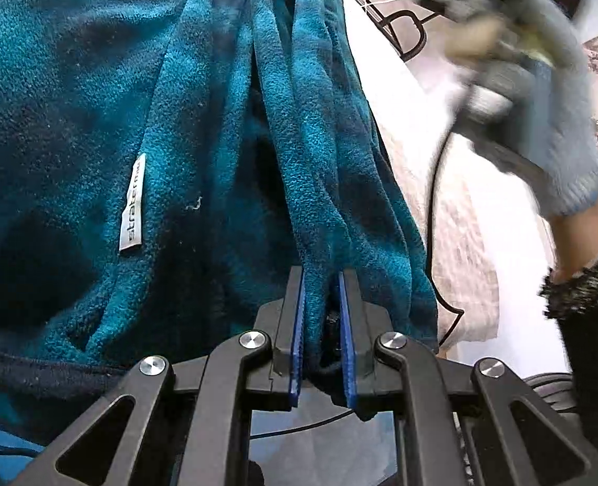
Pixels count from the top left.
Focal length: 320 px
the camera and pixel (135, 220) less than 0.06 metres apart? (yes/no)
no
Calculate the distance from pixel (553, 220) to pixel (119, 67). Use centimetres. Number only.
27.9
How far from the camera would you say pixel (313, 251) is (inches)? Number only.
5.4
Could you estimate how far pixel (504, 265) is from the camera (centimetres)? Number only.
111.4
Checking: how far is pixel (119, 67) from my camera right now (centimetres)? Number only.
11.8
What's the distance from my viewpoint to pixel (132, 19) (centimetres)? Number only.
12.1
